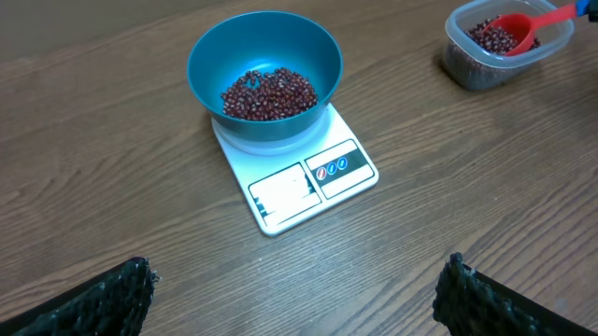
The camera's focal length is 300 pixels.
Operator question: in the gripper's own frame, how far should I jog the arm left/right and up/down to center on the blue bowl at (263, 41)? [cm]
Left 4.8 cm / up 4.8 cm
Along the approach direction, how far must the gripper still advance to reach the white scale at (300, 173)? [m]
~0.246 m
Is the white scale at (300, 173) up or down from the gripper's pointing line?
Down
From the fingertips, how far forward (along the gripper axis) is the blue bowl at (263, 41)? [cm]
~35.1 cm
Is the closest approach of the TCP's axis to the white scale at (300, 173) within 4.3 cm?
No
